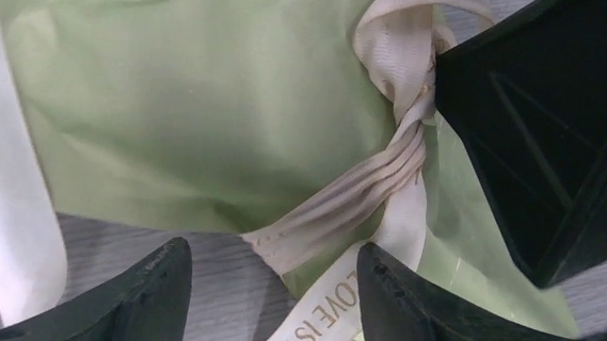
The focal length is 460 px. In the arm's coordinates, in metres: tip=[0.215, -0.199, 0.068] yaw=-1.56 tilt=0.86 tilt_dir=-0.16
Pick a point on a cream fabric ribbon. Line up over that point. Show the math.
Cream fabric ribbon: at (377, 180)
Where the gripper would land: (266, 250)
Offset right in the picture: about 0.031 m
Offset up in the picture: about 0.024 m
Picture right, in the arm's axes = (cos(yaw), sin(yaw)) = (cos(-1.56), sin(-1.56)) = (0.011, -1.000)
Picture up, in the arm's axes = (-sin(yaw), cos(yaw)) = (1.000, 0.011)
Move = offset right * picture right + offset up * picture up = 0.031 * (0.011, -1.000) + 0.024 * (1.000, 0.011) = (0.024, -0.031) m
New position = tip + move = (0.215, -0.199) + (0.024, -0.031) = (0.239, -0.230) m
Distance to move = sqrt(0.024^2 + (-0.031)^2) = 0.039 m
Lined up to begin with (within 0.02 m)? 0.039 >= 0.02, so no
